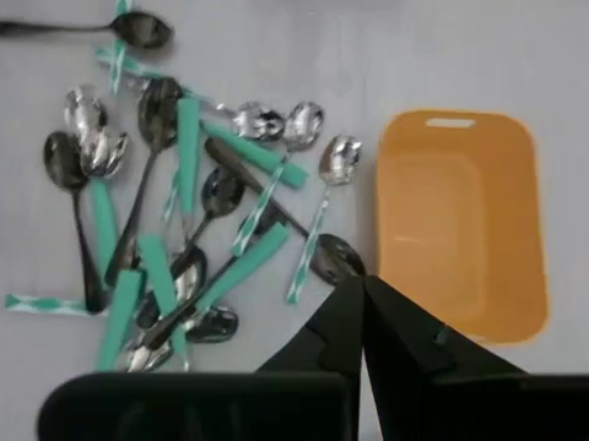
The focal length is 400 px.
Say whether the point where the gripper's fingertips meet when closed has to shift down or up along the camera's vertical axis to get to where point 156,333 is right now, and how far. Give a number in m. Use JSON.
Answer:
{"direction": "down", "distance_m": 0.081}

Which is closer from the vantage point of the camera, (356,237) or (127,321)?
(127,321)

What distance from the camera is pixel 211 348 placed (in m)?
0.376

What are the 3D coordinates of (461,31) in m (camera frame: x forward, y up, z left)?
(0.447, 0.220, -0.195)

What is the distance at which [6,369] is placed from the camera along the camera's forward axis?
36.3cm

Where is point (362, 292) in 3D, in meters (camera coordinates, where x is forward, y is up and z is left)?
(0.092, -0.017, -0.016)

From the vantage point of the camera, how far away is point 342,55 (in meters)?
0.432

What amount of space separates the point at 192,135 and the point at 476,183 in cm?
29.6

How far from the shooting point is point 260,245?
1.248ft

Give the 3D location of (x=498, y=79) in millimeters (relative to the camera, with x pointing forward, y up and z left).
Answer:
(441, 163, -235)

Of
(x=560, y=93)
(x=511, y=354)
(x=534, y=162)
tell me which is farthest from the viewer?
(x=560, y=93)

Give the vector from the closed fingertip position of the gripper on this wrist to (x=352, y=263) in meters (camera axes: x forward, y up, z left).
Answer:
(0.269, -0.022, -0.039)

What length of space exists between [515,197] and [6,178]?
48.0 centimetres

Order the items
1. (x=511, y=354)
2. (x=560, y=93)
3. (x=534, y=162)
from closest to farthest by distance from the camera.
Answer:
(x=534, y=162)
(x=511, y=354)
(x=560, y=93)

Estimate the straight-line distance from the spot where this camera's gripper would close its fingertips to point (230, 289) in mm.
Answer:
291

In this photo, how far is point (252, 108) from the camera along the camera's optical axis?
410mm

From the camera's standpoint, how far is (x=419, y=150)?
1.346 feet

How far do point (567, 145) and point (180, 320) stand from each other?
1.495 feet

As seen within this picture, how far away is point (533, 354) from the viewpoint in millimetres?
394

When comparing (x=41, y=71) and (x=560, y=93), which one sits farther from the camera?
(x=560, y=93)

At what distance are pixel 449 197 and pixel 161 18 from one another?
0.347m

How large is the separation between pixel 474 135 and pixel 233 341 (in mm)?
305

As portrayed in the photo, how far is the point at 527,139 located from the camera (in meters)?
0.345

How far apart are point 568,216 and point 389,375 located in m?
0.449

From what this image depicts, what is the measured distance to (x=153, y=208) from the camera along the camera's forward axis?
392mm

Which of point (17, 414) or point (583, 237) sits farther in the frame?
point (583, 237)

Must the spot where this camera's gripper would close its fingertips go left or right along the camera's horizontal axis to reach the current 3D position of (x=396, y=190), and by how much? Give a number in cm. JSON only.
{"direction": "right", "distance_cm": 9.0}
